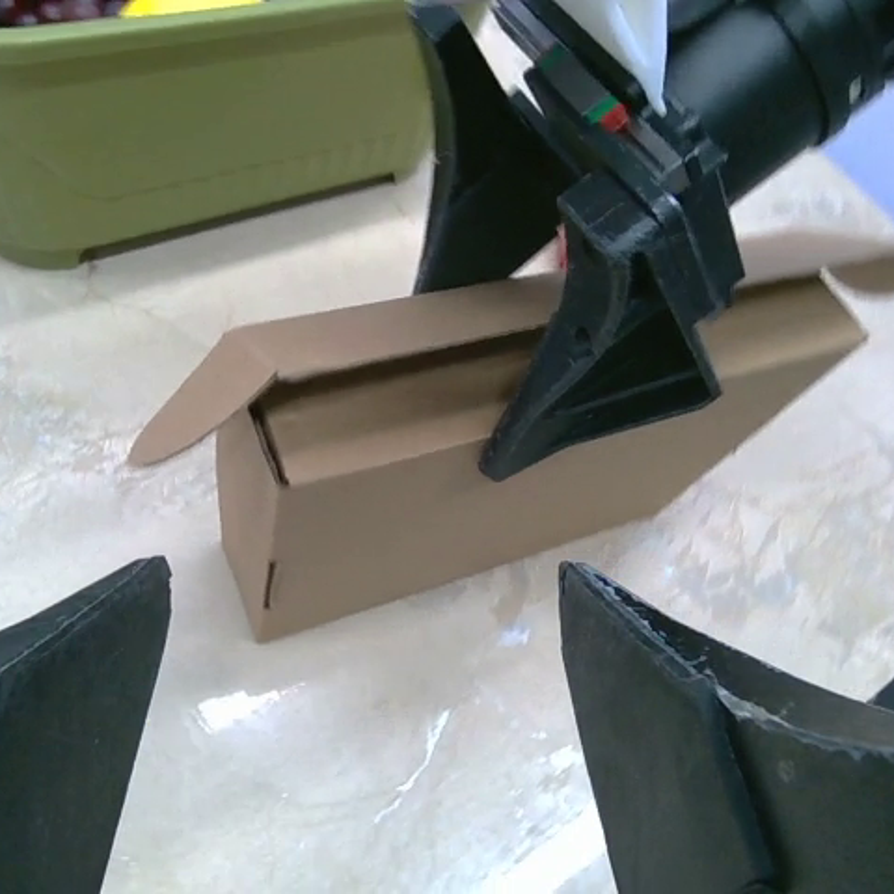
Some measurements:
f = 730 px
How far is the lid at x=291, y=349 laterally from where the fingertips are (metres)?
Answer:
left by 0.021 metres
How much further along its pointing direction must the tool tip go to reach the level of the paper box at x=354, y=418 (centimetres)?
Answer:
8.2 centimetres
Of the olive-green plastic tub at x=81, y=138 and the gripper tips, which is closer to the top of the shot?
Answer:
the olive-green plastic tub at x=81, y=138
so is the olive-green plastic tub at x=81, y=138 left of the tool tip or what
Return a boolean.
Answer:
true
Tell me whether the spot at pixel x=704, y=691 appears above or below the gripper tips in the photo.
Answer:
below
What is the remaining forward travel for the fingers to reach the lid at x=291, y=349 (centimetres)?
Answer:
7.2 centimetres
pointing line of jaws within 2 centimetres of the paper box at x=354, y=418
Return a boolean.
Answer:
false
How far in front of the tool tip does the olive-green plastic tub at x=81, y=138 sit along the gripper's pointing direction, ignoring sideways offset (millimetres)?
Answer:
282 millimetres
